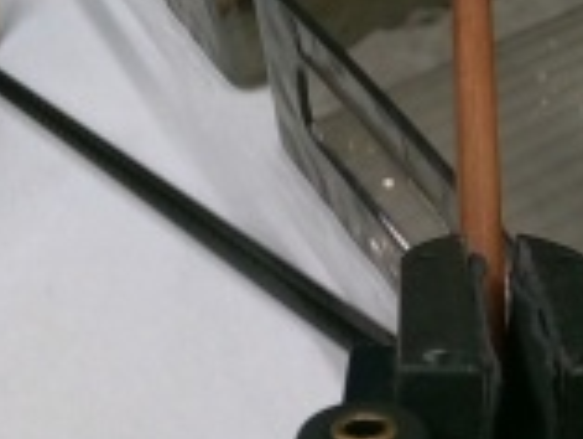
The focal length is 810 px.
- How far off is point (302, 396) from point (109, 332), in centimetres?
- Estimated: 6.4 centimetres.
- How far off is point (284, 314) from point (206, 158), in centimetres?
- Estimated: 7.6 centimetres.
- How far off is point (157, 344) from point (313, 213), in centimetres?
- Estimated: 6.7 centimetres.
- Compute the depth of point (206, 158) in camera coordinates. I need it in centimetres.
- Estimated at 30.0 centimetres.
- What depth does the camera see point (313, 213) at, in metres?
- Estimated at 0.275 metres.
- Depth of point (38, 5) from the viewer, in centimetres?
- Depth: 37.5 centimetres.
